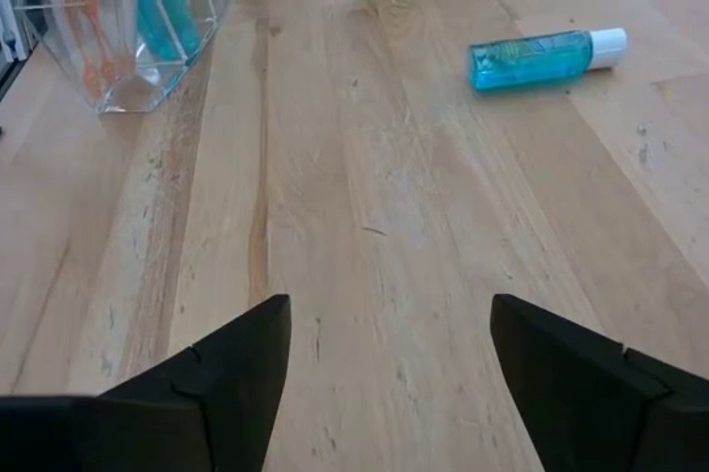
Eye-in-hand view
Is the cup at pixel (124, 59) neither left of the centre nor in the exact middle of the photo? No
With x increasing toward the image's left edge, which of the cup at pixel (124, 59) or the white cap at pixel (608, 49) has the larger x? The cup
